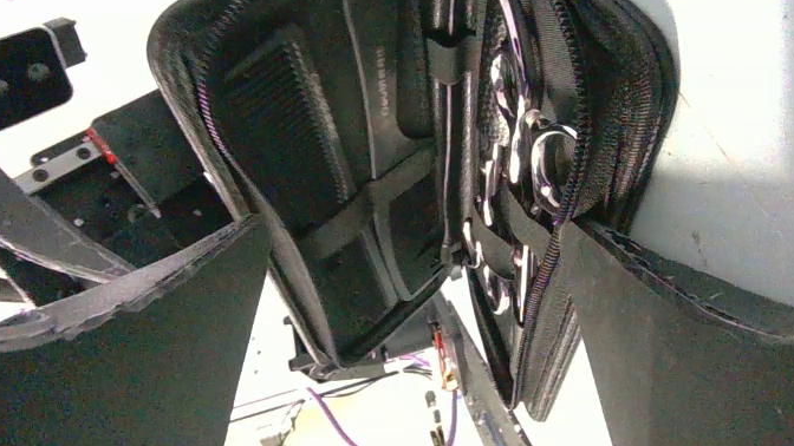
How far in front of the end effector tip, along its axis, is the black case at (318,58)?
3.8 cm
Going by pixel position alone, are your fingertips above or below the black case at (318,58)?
Below
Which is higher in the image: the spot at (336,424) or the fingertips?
The fingertips
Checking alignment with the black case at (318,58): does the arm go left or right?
Left
